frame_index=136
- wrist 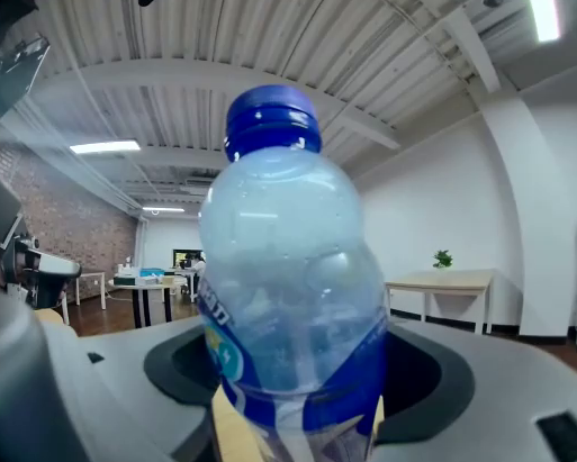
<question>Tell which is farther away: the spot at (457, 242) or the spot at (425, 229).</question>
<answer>I'd go with the spot at (425, 229).</answer>
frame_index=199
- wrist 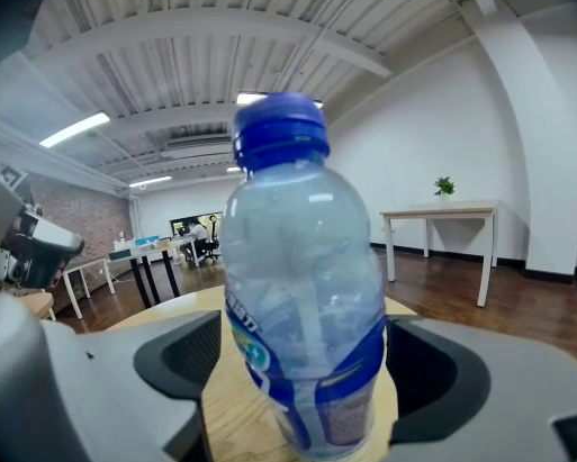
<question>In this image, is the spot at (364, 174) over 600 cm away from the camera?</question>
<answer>No</answer>
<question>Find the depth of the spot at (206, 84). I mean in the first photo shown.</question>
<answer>Roughly 126 cm from the viewpoint.</answer>
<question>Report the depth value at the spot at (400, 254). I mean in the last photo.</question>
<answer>Depth: 217 cm.</answer>
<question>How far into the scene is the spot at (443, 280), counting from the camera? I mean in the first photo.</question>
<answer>I'd estimate 111 cm.</answer>
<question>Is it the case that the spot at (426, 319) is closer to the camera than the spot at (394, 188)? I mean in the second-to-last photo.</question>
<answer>Yes</answer>
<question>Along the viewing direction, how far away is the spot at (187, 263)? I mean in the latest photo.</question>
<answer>406 cm, roughly.</answer>
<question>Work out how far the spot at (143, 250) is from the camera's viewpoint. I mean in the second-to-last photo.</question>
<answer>Approximately 416 cm.</answer>
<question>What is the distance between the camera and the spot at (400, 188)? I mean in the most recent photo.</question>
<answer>The depth is 210 cm.</answer>
